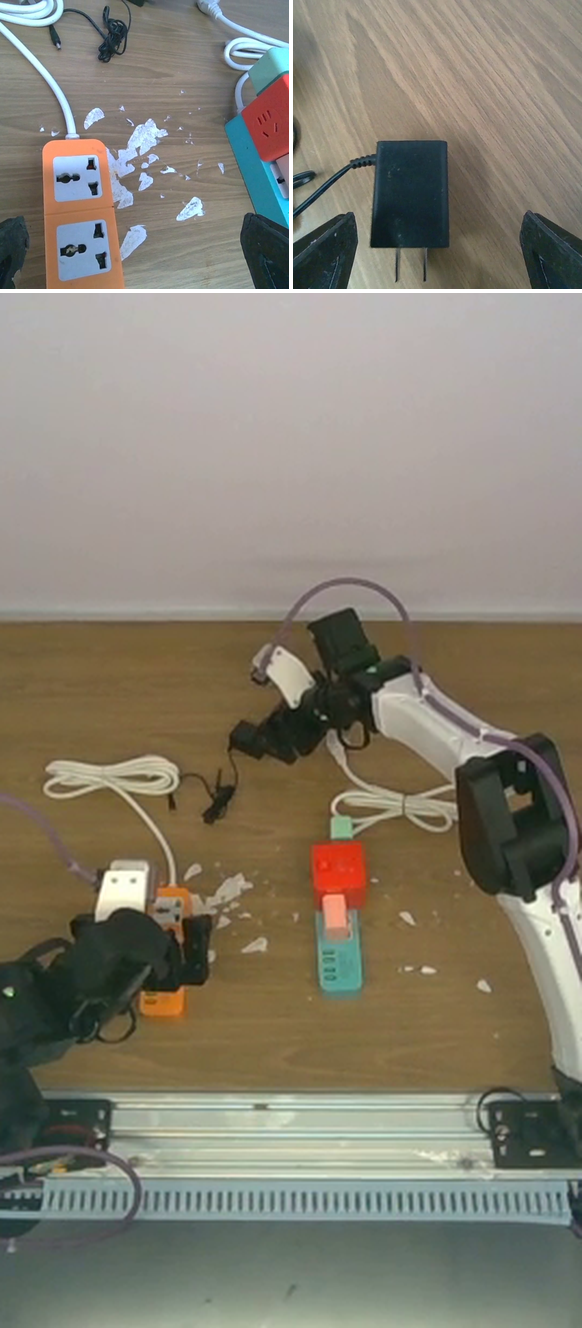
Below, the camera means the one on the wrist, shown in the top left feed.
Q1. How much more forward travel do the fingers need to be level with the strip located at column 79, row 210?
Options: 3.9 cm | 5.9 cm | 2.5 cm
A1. 5.9 cm

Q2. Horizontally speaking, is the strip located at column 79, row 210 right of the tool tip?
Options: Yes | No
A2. No

